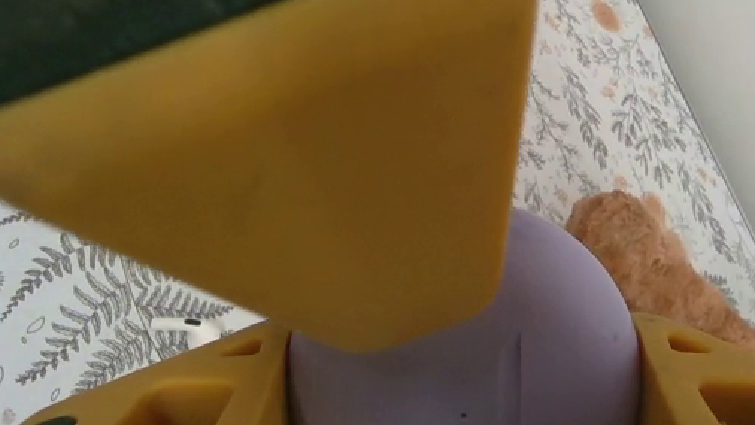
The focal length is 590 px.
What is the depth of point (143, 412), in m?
0.071
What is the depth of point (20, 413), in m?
0.065
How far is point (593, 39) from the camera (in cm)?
60.5
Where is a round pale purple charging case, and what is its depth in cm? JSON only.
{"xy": [514, 400], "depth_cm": 7.3}
